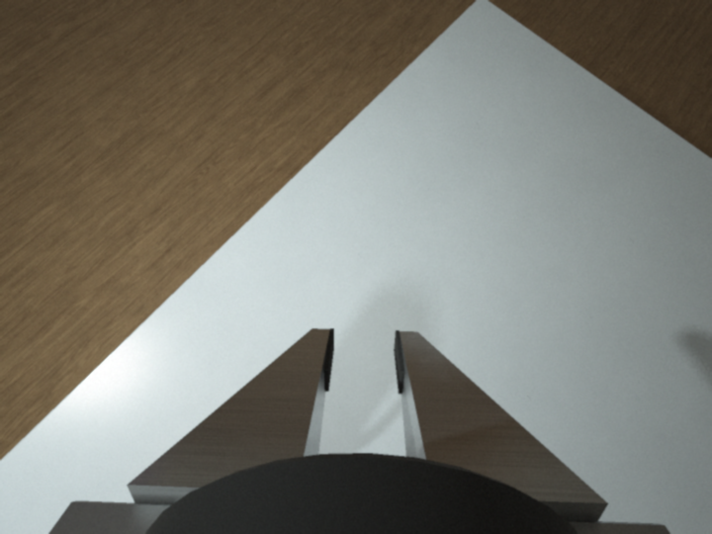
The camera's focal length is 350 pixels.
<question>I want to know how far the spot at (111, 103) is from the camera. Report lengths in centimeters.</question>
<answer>Depth: 125.1 centimeters.</answer>
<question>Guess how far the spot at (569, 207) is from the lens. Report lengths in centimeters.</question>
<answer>Roughly 41.1 centimeters.</answer>
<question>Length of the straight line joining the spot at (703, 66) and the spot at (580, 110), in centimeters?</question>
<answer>It's about 176.5 centimeters.</answer>
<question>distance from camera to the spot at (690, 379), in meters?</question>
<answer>Roughly 0.371 meters from the viewpoint.</answer>
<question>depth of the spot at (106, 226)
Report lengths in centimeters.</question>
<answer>Looks like 114.0 centimeters.</answer>
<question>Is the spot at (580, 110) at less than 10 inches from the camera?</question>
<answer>No</answer>
